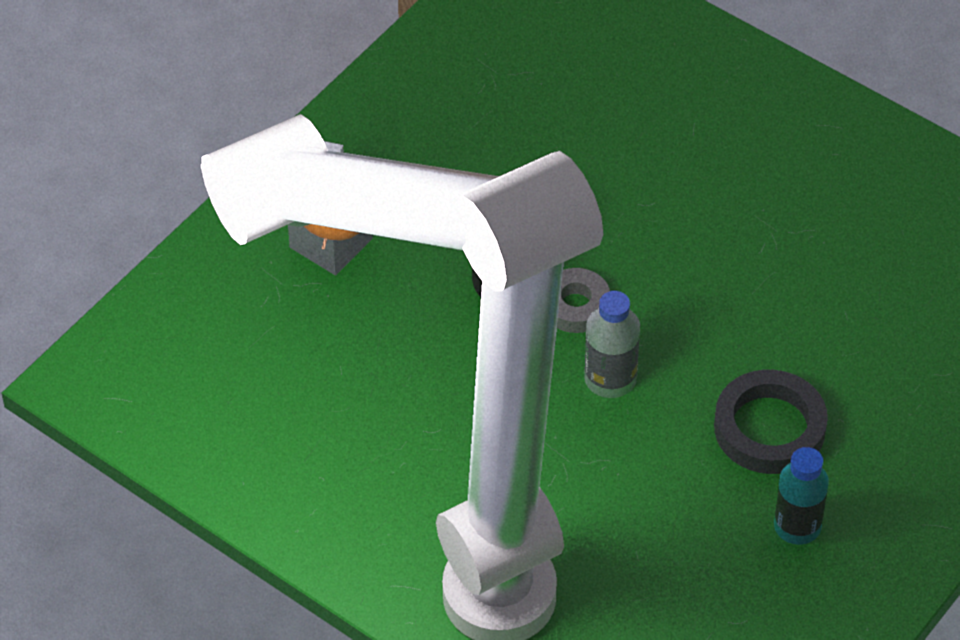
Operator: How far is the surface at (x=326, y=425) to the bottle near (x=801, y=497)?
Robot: Estimated: 49 centimetres.
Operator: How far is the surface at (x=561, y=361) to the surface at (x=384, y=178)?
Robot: Estimated: 66 centimetres.
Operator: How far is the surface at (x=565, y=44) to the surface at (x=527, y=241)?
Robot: Estimated: 103 centimetres.
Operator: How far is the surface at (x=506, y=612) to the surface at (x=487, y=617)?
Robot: Estimated: 2 centimetres.
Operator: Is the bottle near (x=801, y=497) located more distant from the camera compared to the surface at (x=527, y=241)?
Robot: yes
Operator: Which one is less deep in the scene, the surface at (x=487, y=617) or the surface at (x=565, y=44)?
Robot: It's the surface at (x=487, y=617).
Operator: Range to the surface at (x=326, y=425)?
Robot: 304 centimetres or so.
